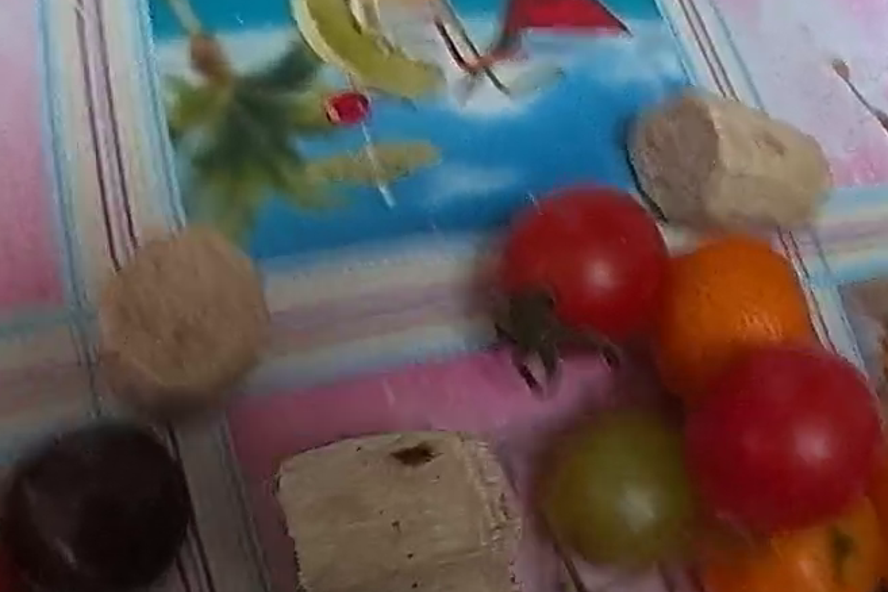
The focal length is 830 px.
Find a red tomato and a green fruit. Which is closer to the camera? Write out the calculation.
Red tomato: at (785, 434), depth ≈ 11.2 cm
Green fruit: at (612, 477), depth ≈ 13.4 cm
Depths: 11.2 < 13.4
Closer to the camera: red tomato
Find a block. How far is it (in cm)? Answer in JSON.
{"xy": [710, 160], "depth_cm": 14.8}
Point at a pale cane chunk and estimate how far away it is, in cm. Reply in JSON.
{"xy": [402, 526], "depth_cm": 10.2}
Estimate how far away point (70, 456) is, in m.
0.10
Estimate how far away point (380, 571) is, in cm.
10.1
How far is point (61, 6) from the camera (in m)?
0.14
